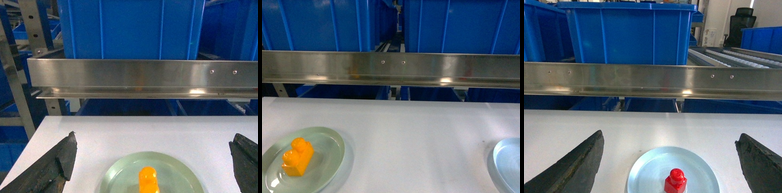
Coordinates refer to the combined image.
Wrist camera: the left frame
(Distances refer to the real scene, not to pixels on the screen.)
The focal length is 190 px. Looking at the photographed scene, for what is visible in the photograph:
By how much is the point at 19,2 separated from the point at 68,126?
1.125 feet

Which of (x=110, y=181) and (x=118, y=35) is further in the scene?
(x=118, y=35)

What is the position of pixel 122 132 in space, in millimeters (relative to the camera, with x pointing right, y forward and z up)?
(-16, 485, -92)

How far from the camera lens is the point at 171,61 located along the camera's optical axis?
430 millimetres

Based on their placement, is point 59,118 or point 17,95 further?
point 17,95

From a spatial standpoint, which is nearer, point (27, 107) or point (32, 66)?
point (32, 66)

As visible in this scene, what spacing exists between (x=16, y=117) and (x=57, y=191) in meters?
0.691

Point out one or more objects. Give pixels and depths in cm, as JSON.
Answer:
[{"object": "blue crates", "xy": [129, 24], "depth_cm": 41.3}, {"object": "yellow studded brick", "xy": [150, 188], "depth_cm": 28.9}, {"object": "steel rail", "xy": [155, 78], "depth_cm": 44.7}, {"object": "pale green plate", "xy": [118, 181], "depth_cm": 35.2}]

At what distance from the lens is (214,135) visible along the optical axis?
469 mm

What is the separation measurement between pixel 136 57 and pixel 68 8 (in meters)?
0.173

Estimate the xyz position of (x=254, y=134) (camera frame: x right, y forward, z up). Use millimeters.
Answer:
(325, 475, -99)

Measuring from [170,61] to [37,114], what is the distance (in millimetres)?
511

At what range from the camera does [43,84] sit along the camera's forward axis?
1.530 ft

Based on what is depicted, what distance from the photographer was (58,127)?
0.509 m

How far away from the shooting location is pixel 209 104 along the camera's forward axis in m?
1.170

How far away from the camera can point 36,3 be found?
503 millimetres

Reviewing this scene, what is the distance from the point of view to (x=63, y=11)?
40.9 cm

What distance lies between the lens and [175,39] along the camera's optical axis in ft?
1.376
